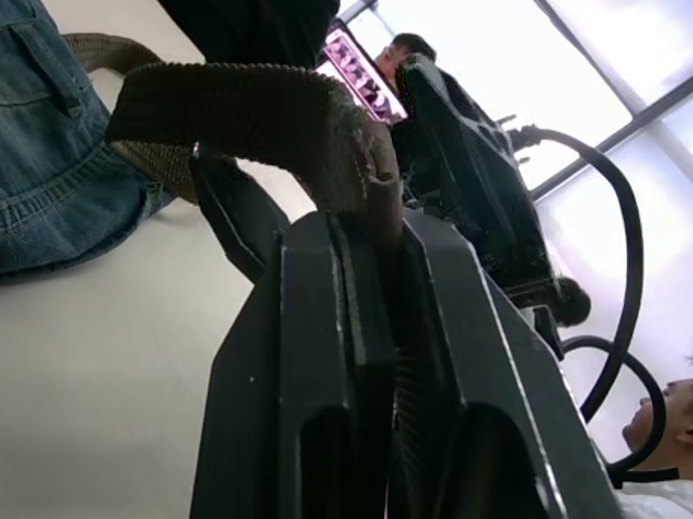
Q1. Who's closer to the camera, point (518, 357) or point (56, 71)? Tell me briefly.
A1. In the depth comparison of point (518, 357) and point (56, 71), the closer one is point (518, 357).

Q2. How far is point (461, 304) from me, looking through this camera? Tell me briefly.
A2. From the viewpoint of this photo, point (461, 304) is 68 mm away.

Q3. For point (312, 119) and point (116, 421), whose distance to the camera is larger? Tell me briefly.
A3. Of point (312, 119) and point (116, 421), the camera is farther from point (116, 421).

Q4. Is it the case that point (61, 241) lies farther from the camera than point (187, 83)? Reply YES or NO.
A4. YES.

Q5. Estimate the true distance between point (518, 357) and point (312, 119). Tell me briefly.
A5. Between point (518, 357) and point (312, 119), the distance is 63 mm.

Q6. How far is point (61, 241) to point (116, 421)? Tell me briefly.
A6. The Euclidean distance from point (61, 241) to point (116, 421) measures 77 mm.

